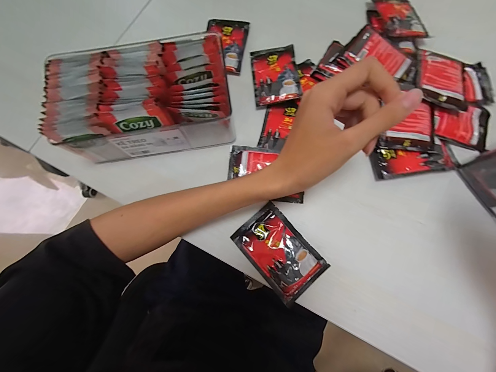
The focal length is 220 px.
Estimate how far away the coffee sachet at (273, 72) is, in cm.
32.0
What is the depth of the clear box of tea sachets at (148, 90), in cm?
27.2
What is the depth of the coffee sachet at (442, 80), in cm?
29.1
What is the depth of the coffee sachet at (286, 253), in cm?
26.1
